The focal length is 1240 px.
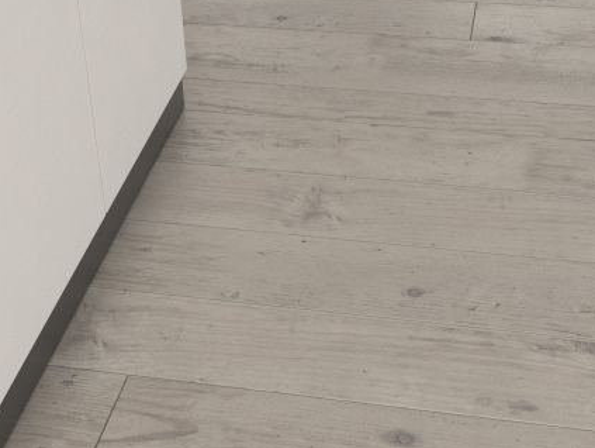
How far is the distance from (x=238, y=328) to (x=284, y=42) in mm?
1090

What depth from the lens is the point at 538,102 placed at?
2.92 metres

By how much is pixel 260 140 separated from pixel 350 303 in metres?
0.60

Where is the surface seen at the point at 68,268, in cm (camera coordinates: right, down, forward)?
(-41, 8, 228)

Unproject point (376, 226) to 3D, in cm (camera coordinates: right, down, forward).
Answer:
(16, 0, 256)

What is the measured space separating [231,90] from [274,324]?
2.80ft

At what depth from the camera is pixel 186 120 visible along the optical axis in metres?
2.91

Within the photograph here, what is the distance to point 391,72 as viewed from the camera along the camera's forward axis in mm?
3057

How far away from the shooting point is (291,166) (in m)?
2.74

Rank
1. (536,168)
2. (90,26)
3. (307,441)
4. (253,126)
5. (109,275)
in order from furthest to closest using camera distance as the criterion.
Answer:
(253,126)
(536,168)
(109,275)
(90,26)
(307,441)

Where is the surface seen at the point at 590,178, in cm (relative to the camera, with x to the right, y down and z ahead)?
(62, -10, 267)

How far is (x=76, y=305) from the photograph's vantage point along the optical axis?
2386 millimetres

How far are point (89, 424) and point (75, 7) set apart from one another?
0.71 metres

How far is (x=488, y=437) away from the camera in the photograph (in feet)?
6.89

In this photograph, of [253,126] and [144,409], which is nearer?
[144,409]

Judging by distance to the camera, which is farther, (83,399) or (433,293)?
(433,293)

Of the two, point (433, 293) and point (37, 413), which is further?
point (433, 293)

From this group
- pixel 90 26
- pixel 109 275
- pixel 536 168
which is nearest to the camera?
pixel 90 26

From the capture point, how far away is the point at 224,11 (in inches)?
132

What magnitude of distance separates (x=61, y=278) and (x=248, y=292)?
1.19 feet

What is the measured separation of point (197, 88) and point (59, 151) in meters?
0.90

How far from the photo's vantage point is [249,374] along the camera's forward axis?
88.0 inches

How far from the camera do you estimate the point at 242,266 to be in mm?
2473
